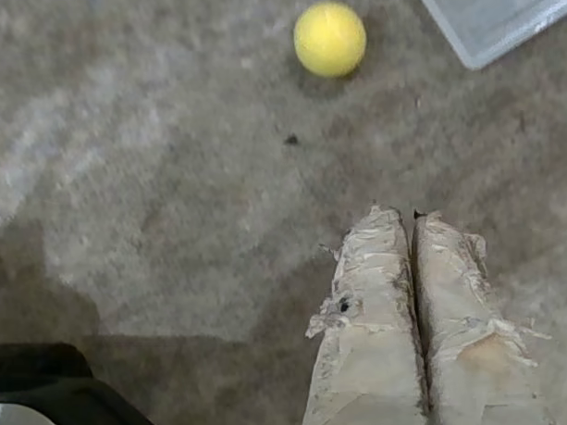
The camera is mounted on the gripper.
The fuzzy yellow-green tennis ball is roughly 64 mm across.
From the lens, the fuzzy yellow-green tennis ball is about 527 mm away.
